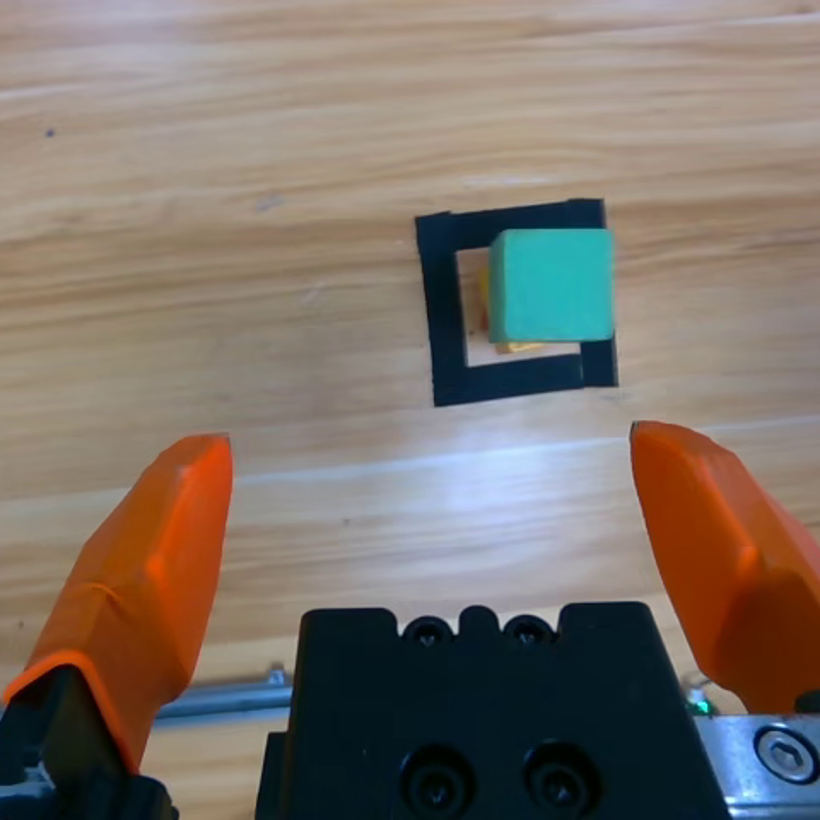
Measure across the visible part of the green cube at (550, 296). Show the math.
Real size ≈ 4.8 cm
Edges: (550, 229), (550, 340)
Apparent size = 340 − 229 = 111 px
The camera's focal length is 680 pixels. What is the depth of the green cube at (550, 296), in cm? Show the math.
Distance from the camera = focal length × real size ÷ apparent size = 680 × 4.8 ÷ 111 = 29.4 cm
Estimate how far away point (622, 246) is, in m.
0.364
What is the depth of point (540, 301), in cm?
29.3
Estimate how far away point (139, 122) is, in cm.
35.6
